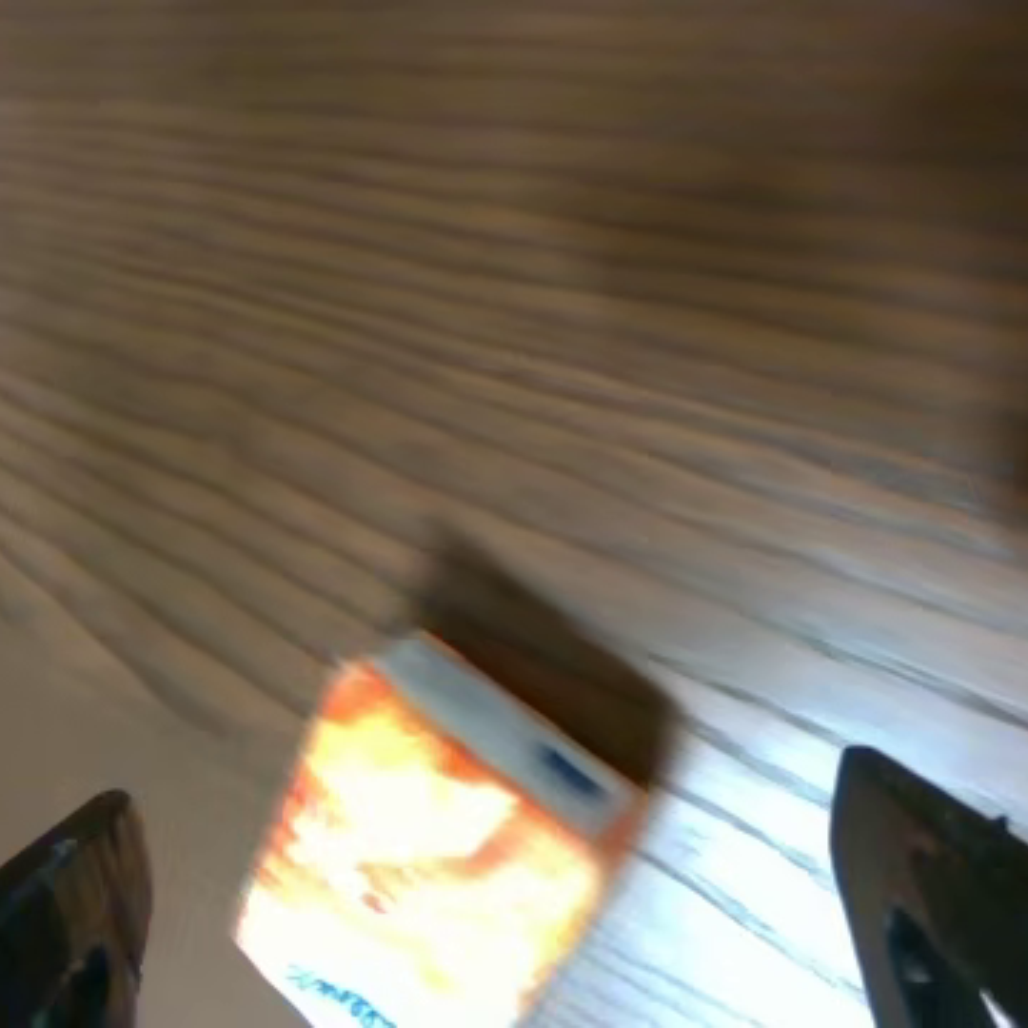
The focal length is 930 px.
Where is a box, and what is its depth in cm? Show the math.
Location: (455, 826)
Endpoints: (289, 788), (578, 938)
Size in pixels = √((578 - 289)² + (938 - 788)²) = 326 px
Physical size ≈ 5.5 cm
Distance from the camera = focal length · physical size / size in pixels = 930 · 5.5 / 326 = 15.7 cm
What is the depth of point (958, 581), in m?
0.126
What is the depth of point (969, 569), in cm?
12.5
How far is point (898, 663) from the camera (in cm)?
13.1
